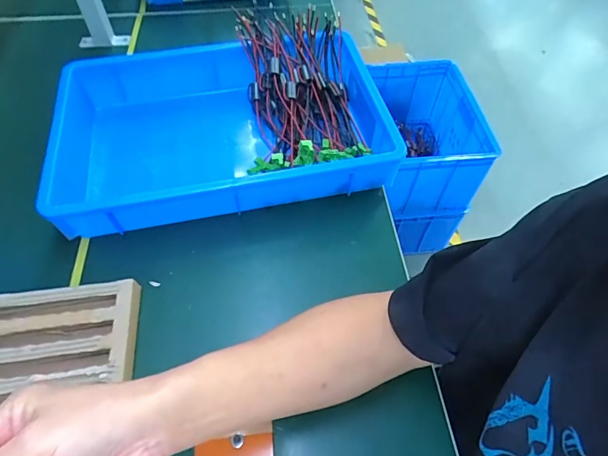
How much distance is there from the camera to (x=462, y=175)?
1.024 m

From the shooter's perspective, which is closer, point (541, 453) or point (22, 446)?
point (22, 446)

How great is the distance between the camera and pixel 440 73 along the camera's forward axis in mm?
1115

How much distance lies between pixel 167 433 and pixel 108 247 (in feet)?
0.949

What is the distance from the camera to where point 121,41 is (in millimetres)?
723

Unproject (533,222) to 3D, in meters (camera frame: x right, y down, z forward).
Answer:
(0.163, -0.004, 0.294)

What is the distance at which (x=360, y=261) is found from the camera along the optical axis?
20.35 inches

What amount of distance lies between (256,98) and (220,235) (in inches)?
8.78

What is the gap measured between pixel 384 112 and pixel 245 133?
0.682 ft

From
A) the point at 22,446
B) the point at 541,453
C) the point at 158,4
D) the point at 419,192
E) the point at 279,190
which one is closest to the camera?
the point at 22,446

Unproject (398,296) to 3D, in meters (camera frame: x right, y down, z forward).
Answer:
(0.085, 0.062, 0.372)

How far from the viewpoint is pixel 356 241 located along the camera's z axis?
524 millimetres

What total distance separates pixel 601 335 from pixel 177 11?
2.741 feet

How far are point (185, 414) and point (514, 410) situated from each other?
232 mm

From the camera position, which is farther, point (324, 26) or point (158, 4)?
point (158, 4)

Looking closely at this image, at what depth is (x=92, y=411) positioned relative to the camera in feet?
0.861

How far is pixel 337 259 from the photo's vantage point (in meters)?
0.517

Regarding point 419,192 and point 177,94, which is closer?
point 177,94

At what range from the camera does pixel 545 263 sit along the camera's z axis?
10.38 inches

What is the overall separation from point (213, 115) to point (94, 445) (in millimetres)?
507

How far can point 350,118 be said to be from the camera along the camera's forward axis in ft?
1.944

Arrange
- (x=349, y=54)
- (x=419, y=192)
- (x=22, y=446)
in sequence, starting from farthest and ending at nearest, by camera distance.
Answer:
(x=419, y=192) > (x=349, y=54) > (x=22, y=446)

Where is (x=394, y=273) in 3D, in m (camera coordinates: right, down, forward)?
(0.111, 0.055, 0.506)
